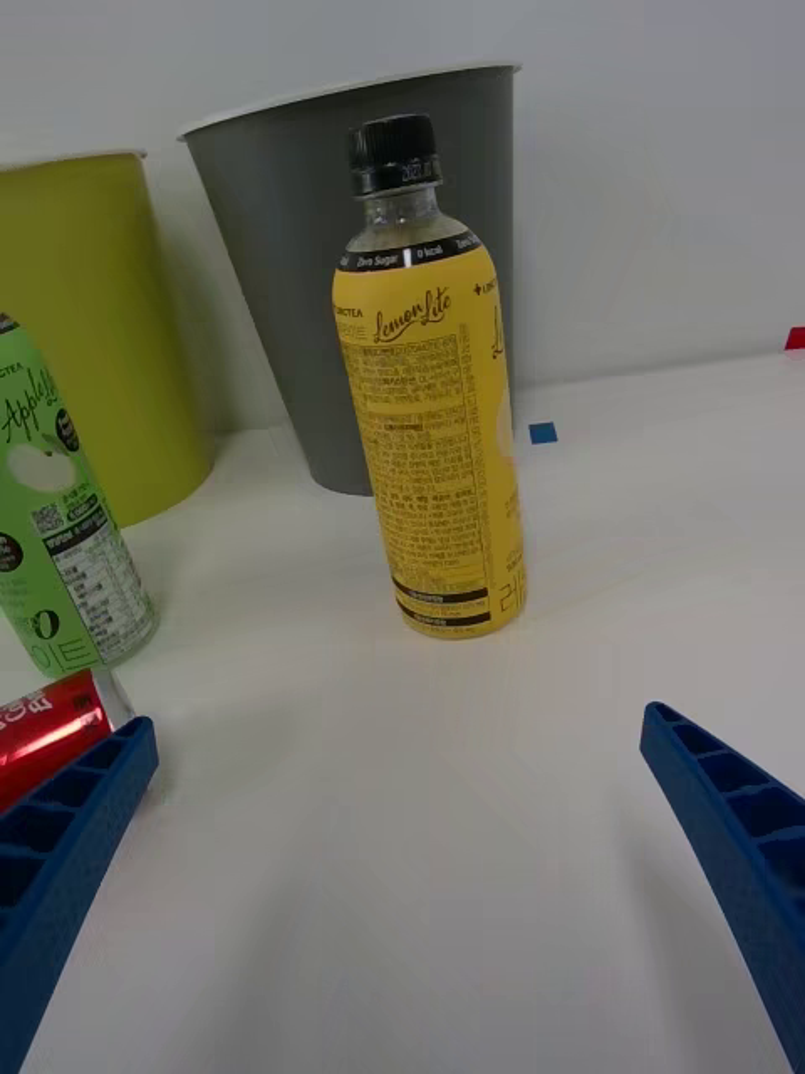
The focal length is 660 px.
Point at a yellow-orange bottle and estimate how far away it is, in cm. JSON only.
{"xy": [418, 314], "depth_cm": 22.5}
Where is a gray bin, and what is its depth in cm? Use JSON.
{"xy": [280, 195], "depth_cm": 33.8}
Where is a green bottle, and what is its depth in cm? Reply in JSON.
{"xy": [66, 576], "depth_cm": 29.6}
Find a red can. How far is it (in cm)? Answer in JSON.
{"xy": [37, 735], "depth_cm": 22.4}
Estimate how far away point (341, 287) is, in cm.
23.7
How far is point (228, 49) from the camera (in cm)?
44.1
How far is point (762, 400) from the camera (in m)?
0.47
